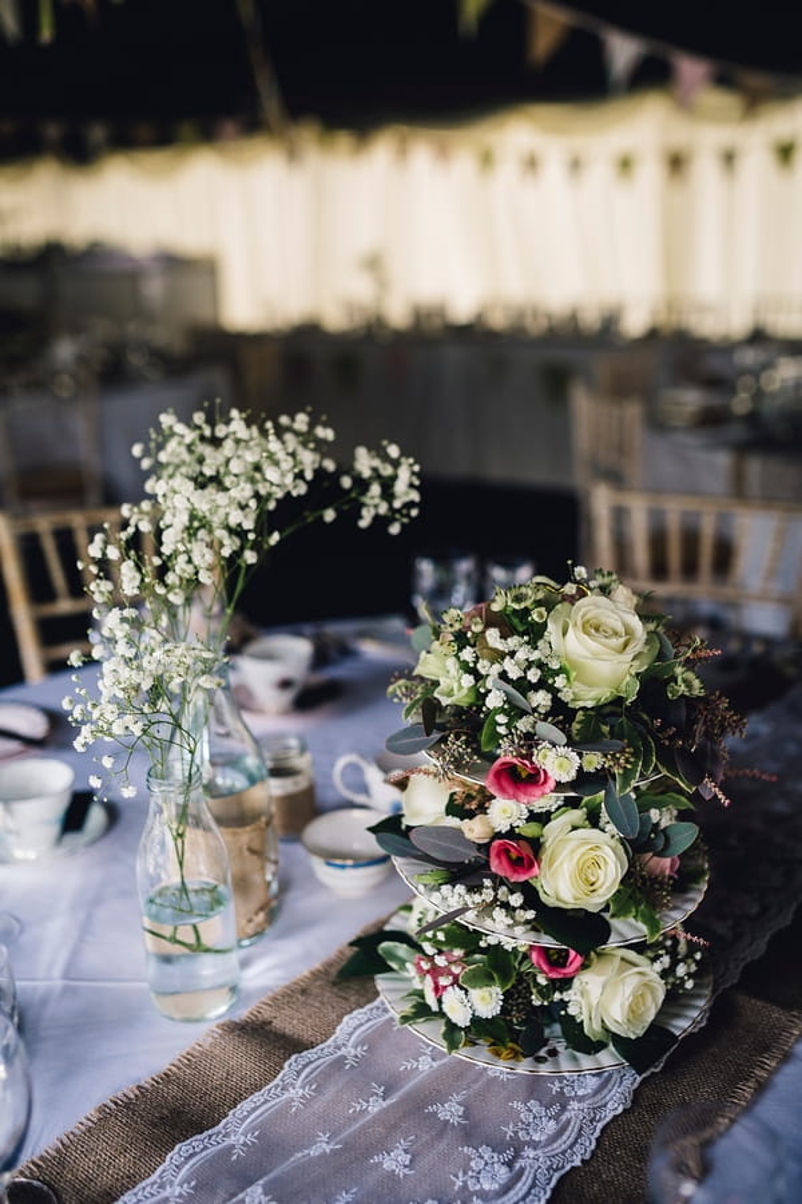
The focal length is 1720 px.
**Is the distance from the camera to the floral arrangement at x=552, y=812 smaller than the distance from the camera to the small white bowl at x=346, y=850?**
yes

**Tell me the distance from the camera to the white ceramic dish at x=555, y=1048.**
4.1ft

**whats closer to the camera the white rose at x=600, y=646 or the clear glass bottle at x=241, y=812**
the white rose

**How much distance separates the camera from the spot at x=473, y=949?**
4.1ft

**Camera distance of the spot at x=618, y=970?**
4.0ft

**How far off is the spot at x=580, y=890 from whoever took this picture?**
3.9ft

